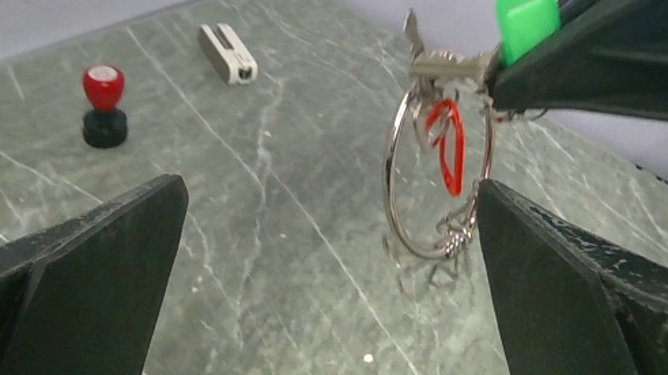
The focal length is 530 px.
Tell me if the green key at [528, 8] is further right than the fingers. yes
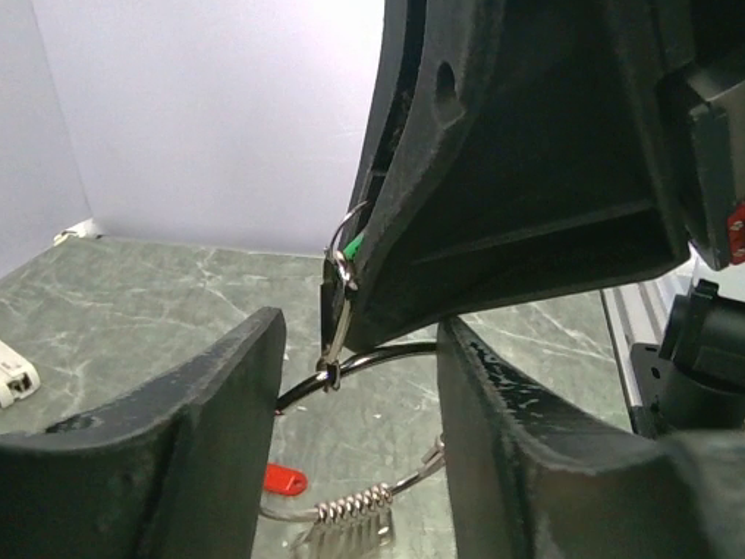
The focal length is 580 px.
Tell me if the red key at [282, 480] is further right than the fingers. no
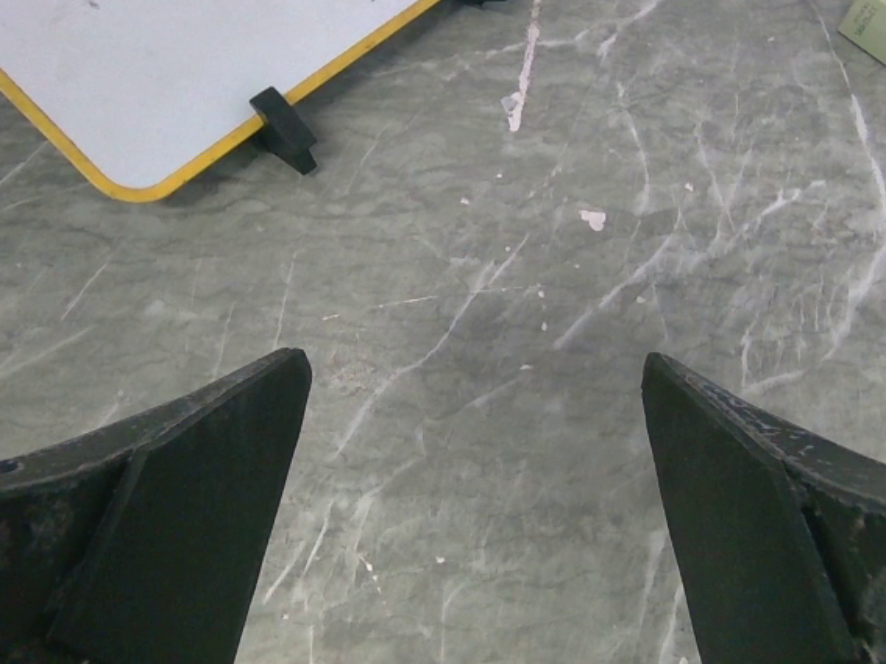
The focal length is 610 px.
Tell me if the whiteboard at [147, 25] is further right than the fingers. no
